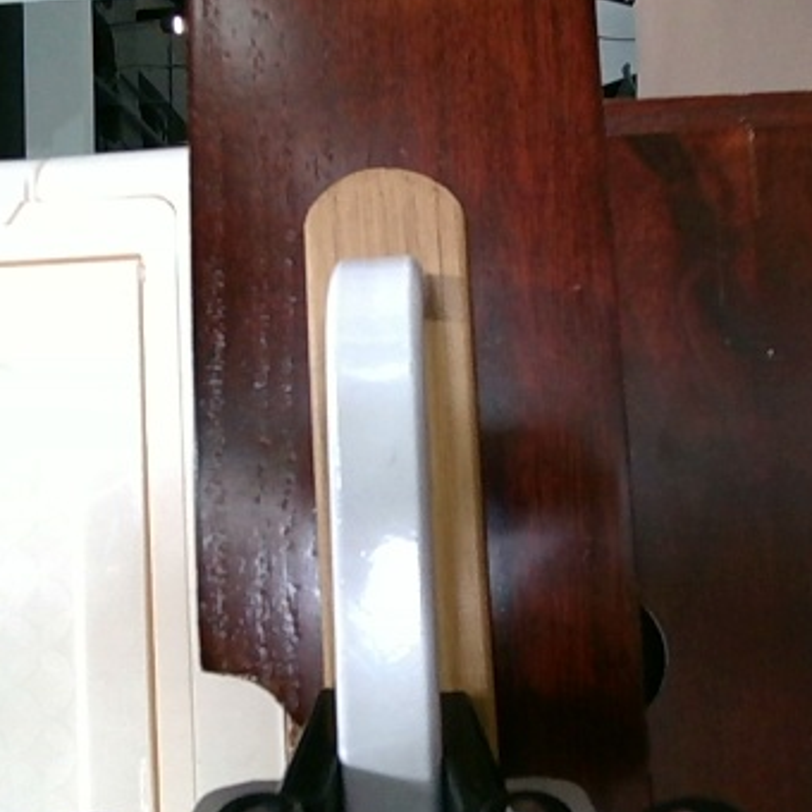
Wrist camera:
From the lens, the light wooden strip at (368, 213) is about 165 mm away.
